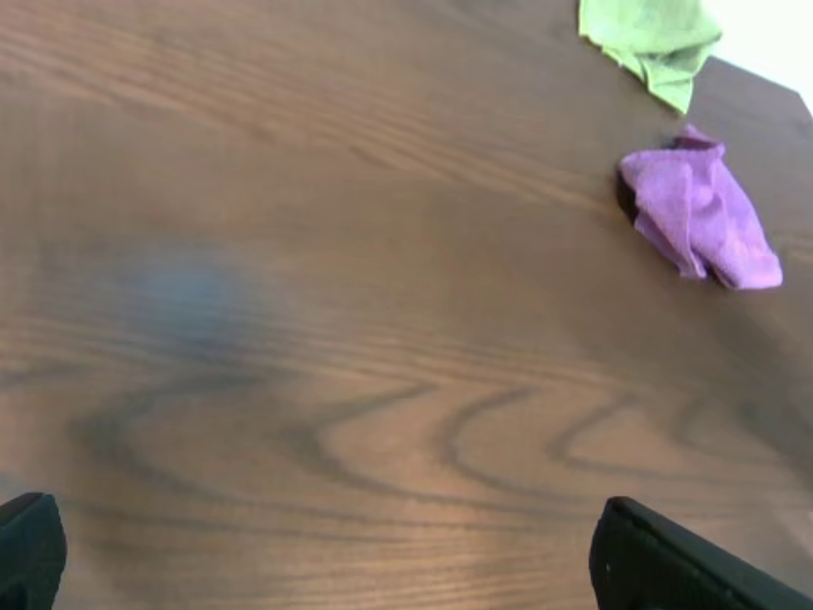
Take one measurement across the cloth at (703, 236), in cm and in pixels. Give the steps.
Physical span ≈ 15.0 cm
Endpoints: (662, 150), (726, 285)
Span in the image = √((726 - 662)² + (285 - 150)²) = 149 px
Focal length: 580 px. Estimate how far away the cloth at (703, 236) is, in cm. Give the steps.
Distance from the camera = focal length · physical span / span in the image = 580 · 15.0 / 149 = 58.4 cm
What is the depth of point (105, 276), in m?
0.326
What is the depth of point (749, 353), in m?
0.549
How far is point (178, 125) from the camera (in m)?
0.390
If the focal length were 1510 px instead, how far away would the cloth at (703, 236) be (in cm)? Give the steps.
Distance from the camera = focal length · physical span / span in the image = 1510 · 15.0 / 149 = 152.0 cm
